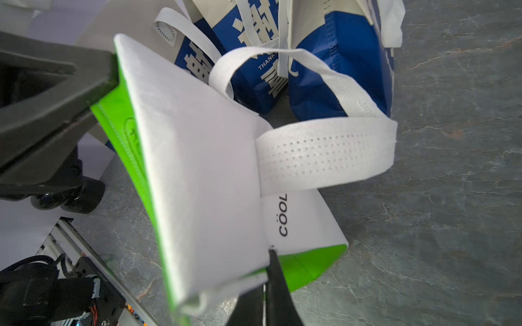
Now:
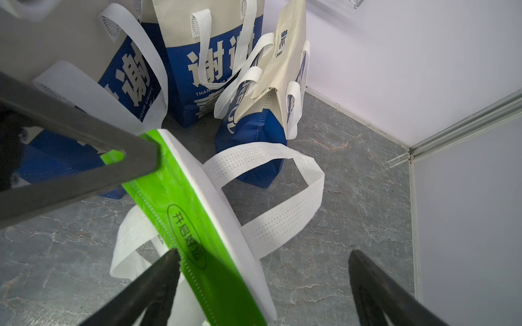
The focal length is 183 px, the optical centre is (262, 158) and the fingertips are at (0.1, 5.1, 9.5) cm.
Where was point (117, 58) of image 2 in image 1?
[180, 59]
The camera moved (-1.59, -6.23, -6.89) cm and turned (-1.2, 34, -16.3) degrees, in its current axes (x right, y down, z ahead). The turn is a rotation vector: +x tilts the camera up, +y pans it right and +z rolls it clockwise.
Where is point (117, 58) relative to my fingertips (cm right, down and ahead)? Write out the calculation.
In image 1: (180, 59)
Lens distortion: small
With the camera's turn undone = (180, 59) rotated by (1.2, -34, 16.3) degrees = (37, -61)
Shift in y = -61 − 58 = -119 px
Pixels from centre = -61 − 158 = -219 px
Depth = (focal length × move down − pixels from centre × move ahead) / shift = (183 × (-6.23) − (-219) × (-6.89)) / (-119) = (-1140.09 − 1508.91) / (-119) = -2649 / (-119) = 22.3 cm
Right of the camera ≈ -17.7 cm
Down from the camera ≈ -11.4 cm
From the fingertips = (right, down, depth) − fingertips = (-17.7, -11.4, 22.3) − (0.1, 5.1, 9.5) = (-17.8, -16.5, 12.8) cm
If I closed now, would that point be between the fingertips? no
